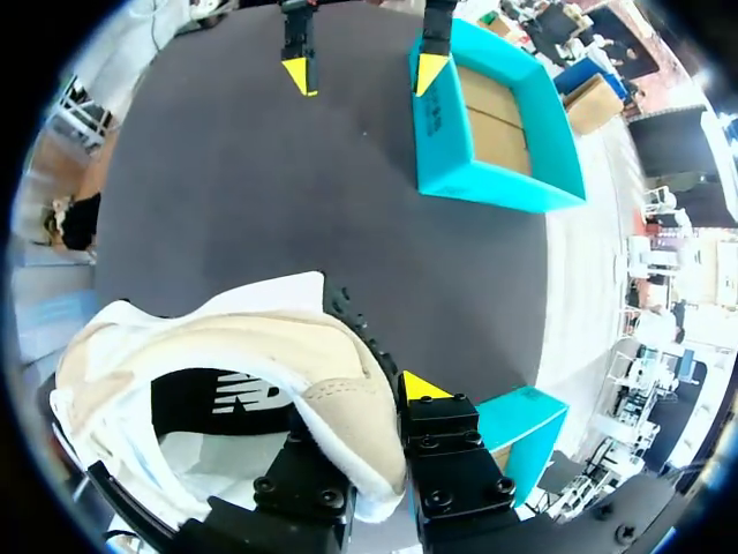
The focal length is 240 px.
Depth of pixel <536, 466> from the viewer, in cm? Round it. ~39 cm
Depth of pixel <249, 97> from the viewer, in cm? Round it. ~28 cm
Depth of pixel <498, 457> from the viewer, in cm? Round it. ~48 cm
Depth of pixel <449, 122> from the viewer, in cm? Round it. ~26 cm
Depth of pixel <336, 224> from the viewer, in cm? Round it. ~34 cm
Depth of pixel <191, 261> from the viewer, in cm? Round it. ~28 cm
